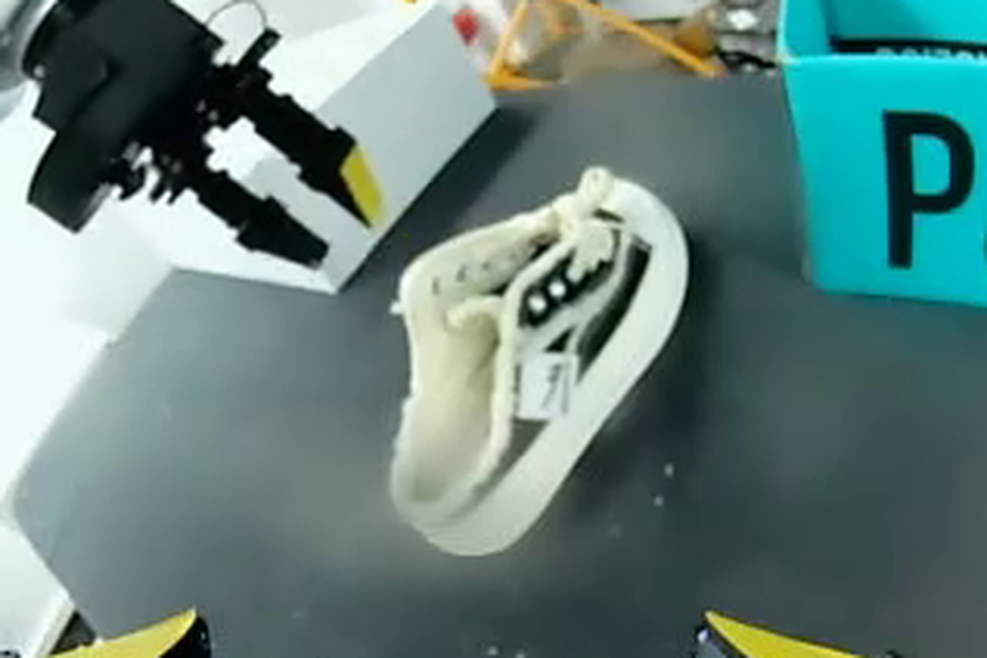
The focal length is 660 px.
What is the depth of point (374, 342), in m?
0.515
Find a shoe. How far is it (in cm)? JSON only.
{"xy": [547, 311], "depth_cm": 32.9}
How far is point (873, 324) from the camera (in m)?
0.317
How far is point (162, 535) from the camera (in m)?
0.499
